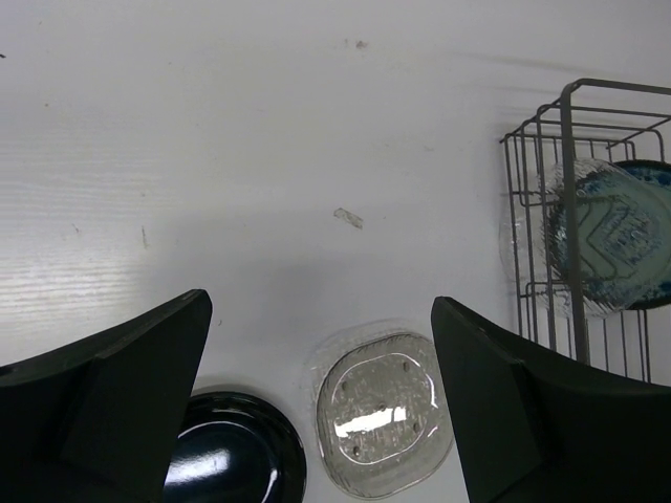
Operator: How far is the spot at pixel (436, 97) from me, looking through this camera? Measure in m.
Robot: Roughly 0.422 metres.
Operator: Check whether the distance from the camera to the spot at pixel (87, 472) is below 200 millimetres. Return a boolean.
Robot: True
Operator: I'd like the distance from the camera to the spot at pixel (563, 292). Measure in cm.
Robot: Roughly 47.6 centimetres.
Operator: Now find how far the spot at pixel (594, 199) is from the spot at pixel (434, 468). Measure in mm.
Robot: Roughly 327 millimetres.
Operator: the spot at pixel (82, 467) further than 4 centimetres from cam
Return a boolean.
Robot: True
